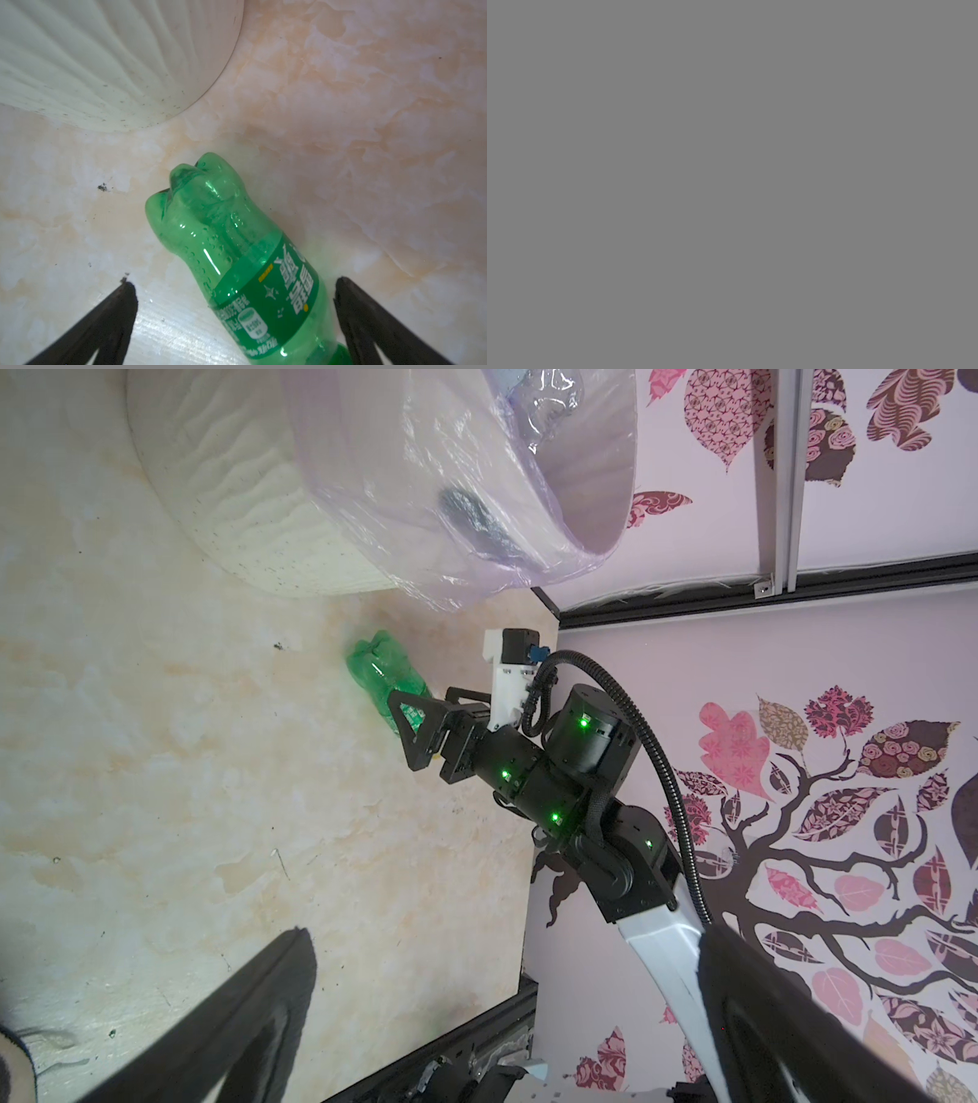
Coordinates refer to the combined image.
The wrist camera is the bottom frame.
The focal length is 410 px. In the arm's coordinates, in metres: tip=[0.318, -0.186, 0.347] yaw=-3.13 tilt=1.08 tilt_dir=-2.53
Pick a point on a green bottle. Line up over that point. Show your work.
Green bottle: pixel (381, 673)
Spot straight below the gripper: (75, 820)
Offset right in the picture ≈ 0.217 m
Offset up in the picture ≈ 0.117 m
Picture right, in the arm's axes = (cos(yaw), sin(yaw)) = (cos(-3.13), sin(-3.13)) = (-1.000, -0.012)
Picture up, in the arm's axes = (-sin(yaw), cos(yaw)) = (0.012, -1.000)
Move = offset right * picture right + offset up * picture up = 0.217 * (-1.000, -0.012) + 0.117 * (0.012, -1.000) = (-0.216, -0.120) m
Target = tip + move = (0.318, -0.186) + (-0.216, -0.120) = (0.102, -0.306) m
Length of the move = sqrt((-0.216)^2 + (-0.120)^2) = 0.247 m
Lined up before the move (within 0.02 m)? 0.247 >= 0.02, so no
